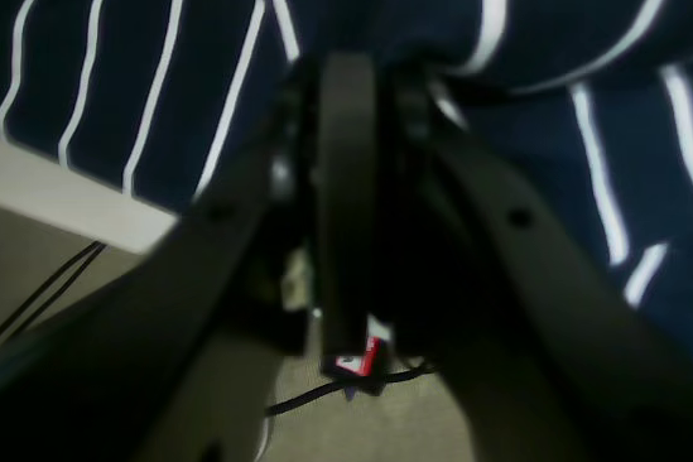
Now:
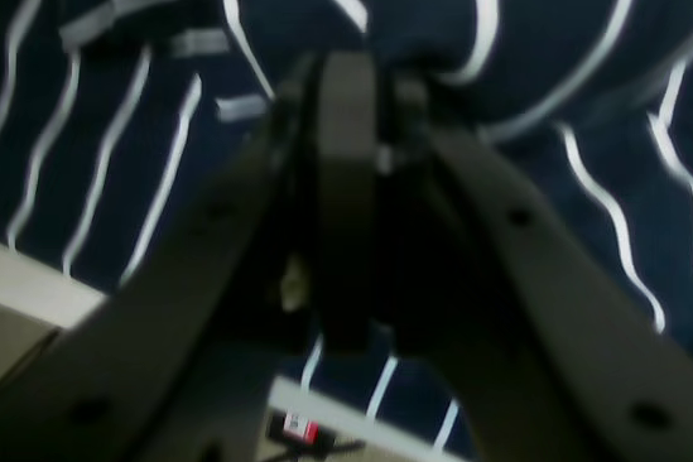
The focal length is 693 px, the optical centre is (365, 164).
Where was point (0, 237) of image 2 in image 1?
out of view
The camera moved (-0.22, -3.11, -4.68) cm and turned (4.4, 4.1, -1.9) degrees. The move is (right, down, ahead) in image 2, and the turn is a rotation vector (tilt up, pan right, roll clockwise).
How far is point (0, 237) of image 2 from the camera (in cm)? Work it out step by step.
Same point in image 1: out of view, so can't triangulate
Depth: about 28.7 cm
